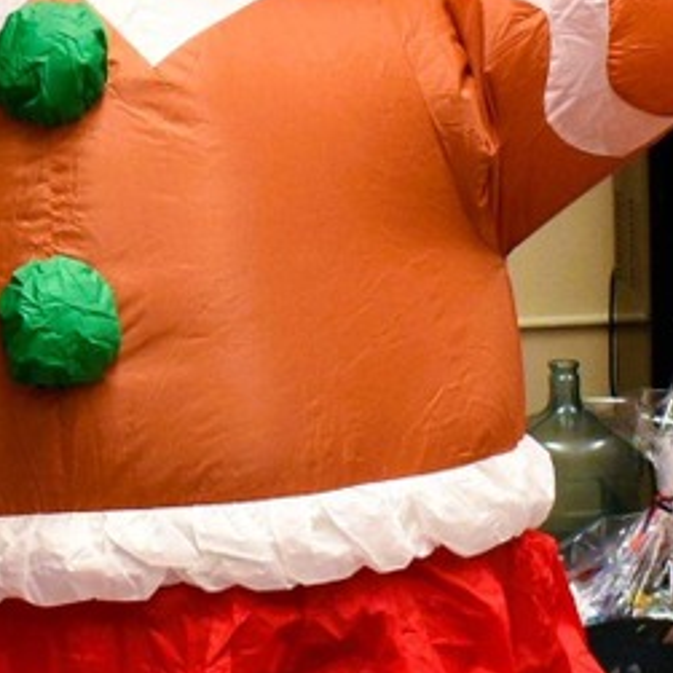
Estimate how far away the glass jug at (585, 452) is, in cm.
444.5
